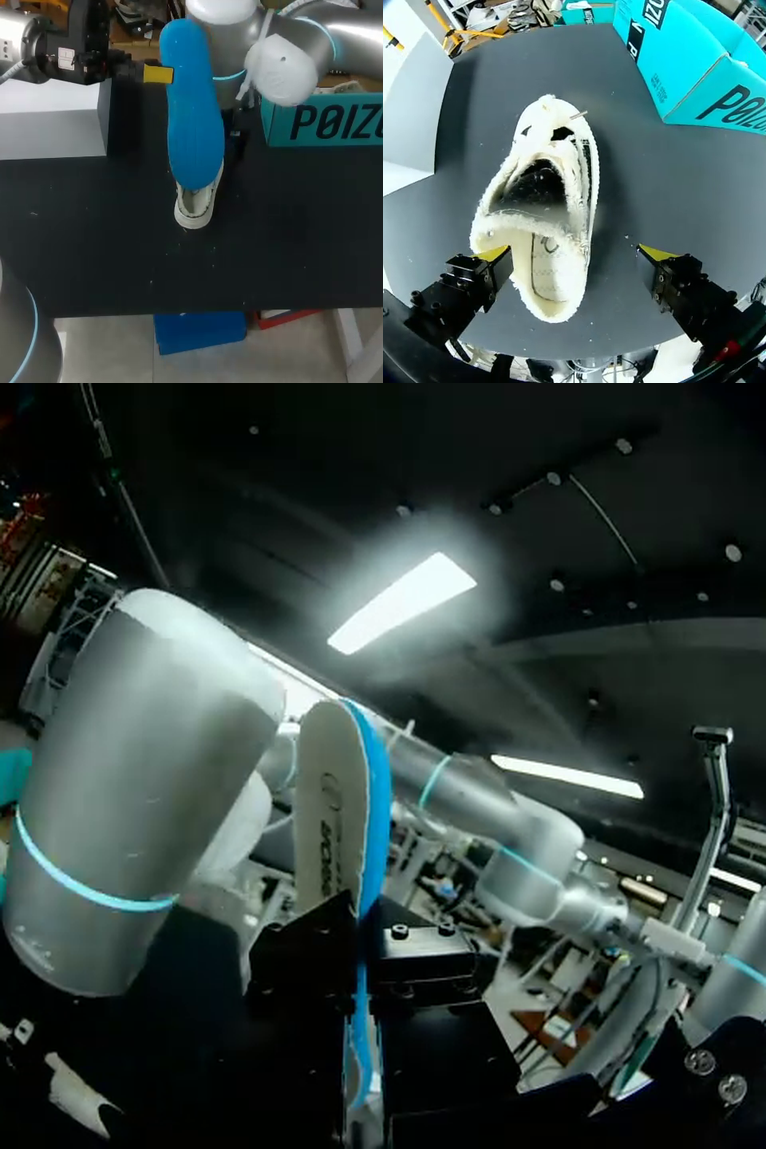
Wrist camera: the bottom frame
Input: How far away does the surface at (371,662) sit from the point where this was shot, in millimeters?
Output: 4057 mm
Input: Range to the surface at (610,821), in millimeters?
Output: 4344 mm
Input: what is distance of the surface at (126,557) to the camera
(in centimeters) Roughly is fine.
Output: 282 cm
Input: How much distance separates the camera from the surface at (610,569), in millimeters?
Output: 1449 mm
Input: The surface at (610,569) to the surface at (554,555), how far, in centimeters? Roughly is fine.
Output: 37 cm
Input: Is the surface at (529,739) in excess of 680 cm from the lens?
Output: no
